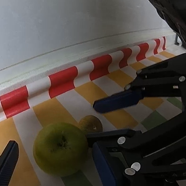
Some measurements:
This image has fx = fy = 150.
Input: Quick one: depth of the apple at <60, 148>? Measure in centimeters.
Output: Roughly 10.5 cm.
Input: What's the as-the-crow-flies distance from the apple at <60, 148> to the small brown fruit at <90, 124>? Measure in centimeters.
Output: Roughly 4.9 cm.
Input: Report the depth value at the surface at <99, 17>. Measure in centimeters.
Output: Roughly 22.6 cm.
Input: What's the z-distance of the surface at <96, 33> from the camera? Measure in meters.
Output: Roughly 0.238 m.
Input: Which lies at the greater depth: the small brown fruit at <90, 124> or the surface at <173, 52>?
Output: The surface at <173, 52>.
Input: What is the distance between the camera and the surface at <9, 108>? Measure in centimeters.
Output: Roughly 16.8 cm.
